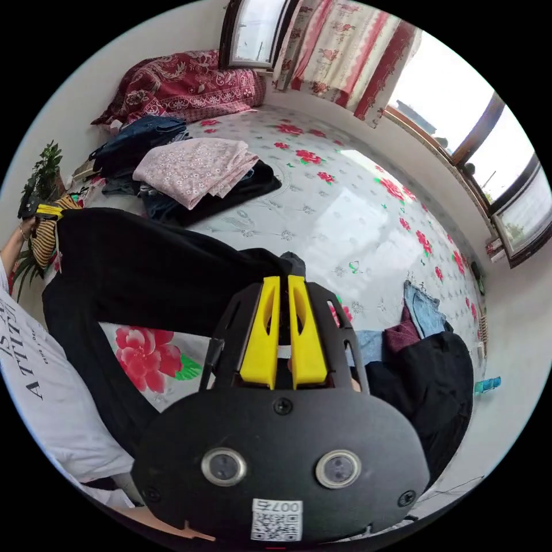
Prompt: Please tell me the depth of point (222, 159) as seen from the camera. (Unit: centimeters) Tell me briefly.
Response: The z-distance from the camera to point (222, 159) is 36.8 cm.

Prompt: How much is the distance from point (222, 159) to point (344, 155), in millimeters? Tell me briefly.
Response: The direct distance between point (222, 159) and point (344, 155) works out to 890 mm.

